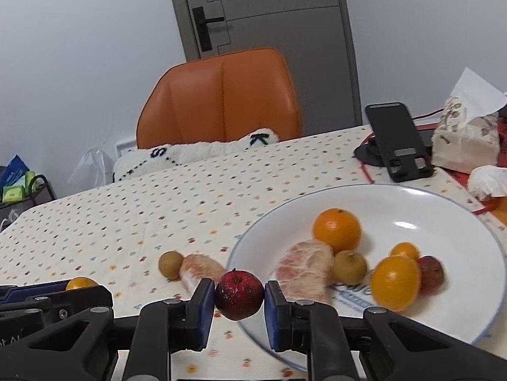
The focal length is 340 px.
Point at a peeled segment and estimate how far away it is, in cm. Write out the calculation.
Location: (306, 272)
Edges: (273, 271), (331, 271)
Size in pixels = 331 - 273 = 58 px
Actual size ≈ 4.3 cm
Depth = focal length * actual size / size in pixels = 340 * 4.3 / 58 = 25.2 cm
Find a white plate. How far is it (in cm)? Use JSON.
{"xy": [470, 225], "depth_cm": 22.3}
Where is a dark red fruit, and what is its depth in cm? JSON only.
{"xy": [239, 294], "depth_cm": 12.6}
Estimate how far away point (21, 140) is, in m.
1.665
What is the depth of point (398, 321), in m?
0.080
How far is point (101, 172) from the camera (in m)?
1.582
